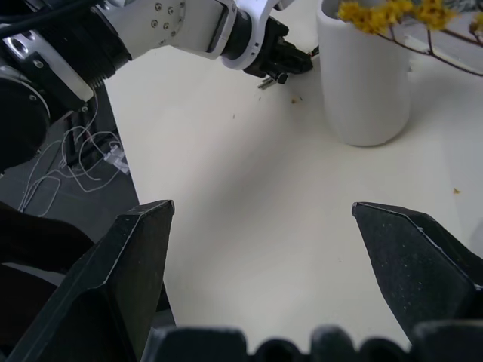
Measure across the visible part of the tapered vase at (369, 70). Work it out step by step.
True size: about 7.5 cm
Endpoints: (321, 74), (410, 68)
Size in pixels = sqrt((410 - 321)^2 + (74 - 68)^2) = 89 px
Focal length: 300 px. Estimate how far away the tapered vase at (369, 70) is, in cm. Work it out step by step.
Depth = focal length * true size / size in pixels = 300 * 7.5 / 89 = 25.3 cm
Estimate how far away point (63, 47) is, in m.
0.209
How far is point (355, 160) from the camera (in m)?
0.310
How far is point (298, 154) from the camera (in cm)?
33.8
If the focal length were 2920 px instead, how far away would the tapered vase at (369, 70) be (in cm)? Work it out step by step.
Depth = focal length * true size / size in pixels = 2920 * 7.5 / 89 = 246.1 cm
